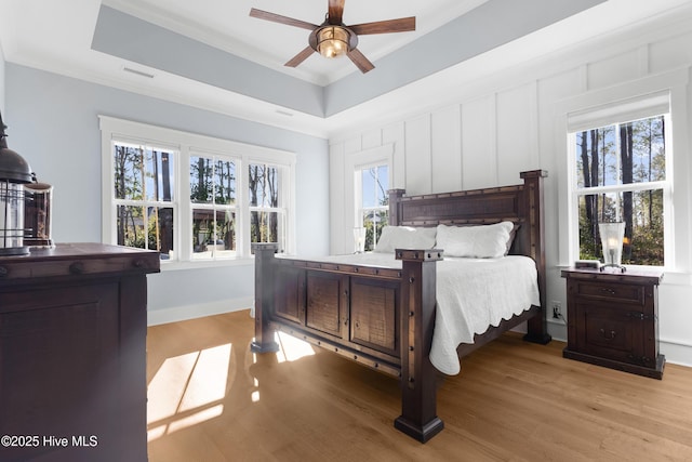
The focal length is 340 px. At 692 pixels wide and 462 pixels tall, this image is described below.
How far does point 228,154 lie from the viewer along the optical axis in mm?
4703

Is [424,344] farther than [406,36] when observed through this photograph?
No

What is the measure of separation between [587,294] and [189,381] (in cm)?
323

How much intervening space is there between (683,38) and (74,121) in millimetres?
5686

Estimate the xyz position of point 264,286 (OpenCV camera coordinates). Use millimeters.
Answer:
(-748, 505, 3084)

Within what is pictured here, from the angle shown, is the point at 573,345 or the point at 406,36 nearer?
the point at 573,345

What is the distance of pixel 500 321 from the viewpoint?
98.4 inches

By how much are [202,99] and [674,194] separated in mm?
5011

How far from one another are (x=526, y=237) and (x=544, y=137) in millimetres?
1051

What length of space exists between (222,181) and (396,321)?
3.63m

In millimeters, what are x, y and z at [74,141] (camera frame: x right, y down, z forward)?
(-2873, -948, 3557)

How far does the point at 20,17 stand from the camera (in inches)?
107

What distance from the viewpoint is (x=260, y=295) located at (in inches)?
122

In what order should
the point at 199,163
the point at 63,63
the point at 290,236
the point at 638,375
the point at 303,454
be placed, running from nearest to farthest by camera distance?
1. the point at 303,454
2. the point at 638,375
3. the point at 63,63
4. the point at 199,163
5. the point at 290,236

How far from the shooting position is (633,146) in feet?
10.3

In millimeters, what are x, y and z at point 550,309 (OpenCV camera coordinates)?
(2088, 804, 3432)

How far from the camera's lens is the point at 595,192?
3.27 metres

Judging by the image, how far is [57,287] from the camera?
997 millimetres

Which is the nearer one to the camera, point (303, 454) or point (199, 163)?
point (303, 454)

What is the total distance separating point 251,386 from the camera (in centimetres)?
238

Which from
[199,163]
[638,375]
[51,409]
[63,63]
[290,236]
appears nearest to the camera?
[51,409]

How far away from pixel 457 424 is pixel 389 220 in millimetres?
3056

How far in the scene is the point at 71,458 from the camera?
1.01 metres
